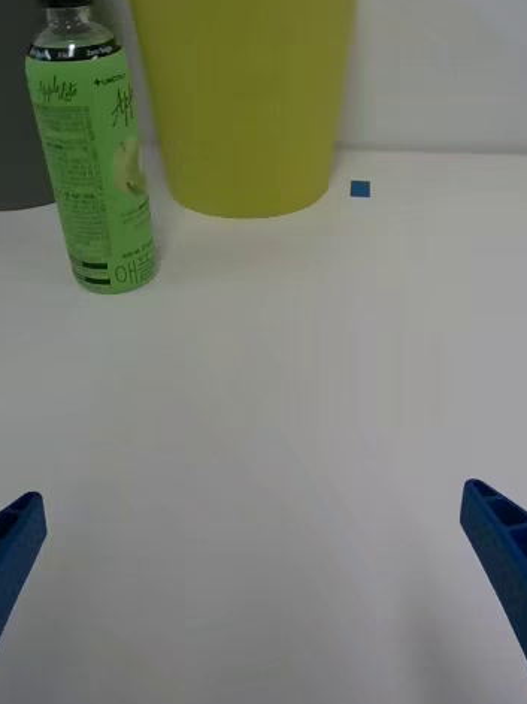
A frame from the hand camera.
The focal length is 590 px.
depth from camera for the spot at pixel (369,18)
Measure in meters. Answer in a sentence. The camera sees the spot at pixel (369,18) at a depth of 0.566 meters.
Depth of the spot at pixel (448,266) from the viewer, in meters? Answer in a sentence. Relative to the camera, the spot at pixel (448,266) sits at a depth of 0.453 meters.
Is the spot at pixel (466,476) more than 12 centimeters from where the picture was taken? yes
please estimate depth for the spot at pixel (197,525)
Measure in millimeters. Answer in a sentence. From where the picture was taken, the spot at pixel (197,525) is about 273 millimeters away.
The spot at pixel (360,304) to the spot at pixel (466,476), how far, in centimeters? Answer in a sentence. The spot at pixel (466,476) lies at a distance from the spot at pixel (360,304) of about 15.6 centimeters.
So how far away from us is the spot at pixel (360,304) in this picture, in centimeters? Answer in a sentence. From where the picture was taken, the spot at pixel (360,304) is about 41.3 centimeters away.
